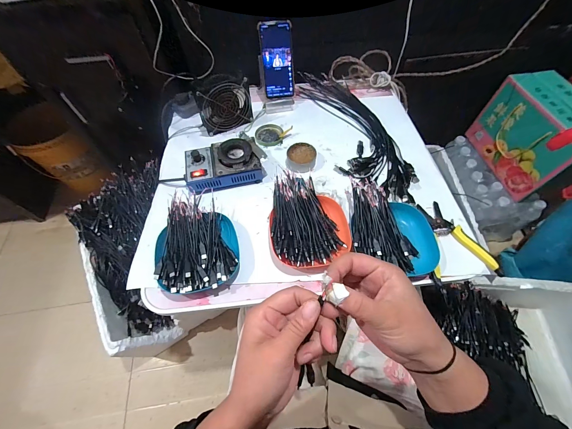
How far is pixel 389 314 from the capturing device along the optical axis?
226 millimetres

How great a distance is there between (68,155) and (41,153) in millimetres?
87

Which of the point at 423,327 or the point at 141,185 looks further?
the point at 141,185

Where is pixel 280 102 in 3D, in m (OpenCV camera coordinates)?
(-0.014, -0.288, 0.668)

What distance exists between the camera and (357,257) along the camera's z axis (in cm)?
25.5

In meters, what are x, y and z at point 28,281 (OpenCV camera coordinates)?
(-0.955, 0.249, 0.964)

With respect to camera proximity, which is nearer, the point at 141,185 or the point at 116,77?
the point at 116,77

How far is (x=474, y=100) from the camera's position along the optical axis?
90.3 centimetres

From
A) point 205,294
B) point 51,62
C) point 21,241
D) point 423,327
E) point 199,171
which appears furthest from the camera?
point 21,241

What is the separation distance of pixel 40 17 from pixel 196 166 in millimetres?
428

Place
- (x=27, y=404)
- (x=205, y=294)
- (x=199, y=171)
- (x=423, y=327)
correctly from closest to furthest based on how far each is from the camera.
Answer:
(x=423, y=327)
(x=205, y=294)
(x=199, y=171)
(x=27, y=404)

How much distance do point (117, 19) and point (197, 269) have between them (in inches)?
22.50

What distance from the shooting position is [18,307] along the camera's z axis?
902 mm

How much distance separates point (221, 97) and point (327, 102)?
27.5cm

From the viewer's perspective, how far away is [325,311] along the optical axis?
9.38 inches

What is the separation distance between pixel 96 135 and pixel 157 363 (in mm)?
740

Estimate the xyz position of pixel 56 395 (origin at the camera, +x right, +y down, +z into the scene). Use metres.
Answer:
(-0.706, 0.556, 0.798)

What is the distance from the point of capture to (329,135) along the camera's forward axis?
2.022 ft

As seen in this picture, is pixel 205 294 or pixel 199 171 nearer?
pixel 205 294

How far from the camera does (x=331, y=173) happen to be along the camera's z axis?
1.835 ft

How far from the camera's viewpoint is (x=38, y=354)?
0.853 metres

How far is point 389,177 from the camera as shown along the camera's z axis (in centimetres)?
53.9

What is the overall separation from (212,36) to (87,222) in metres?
0.636
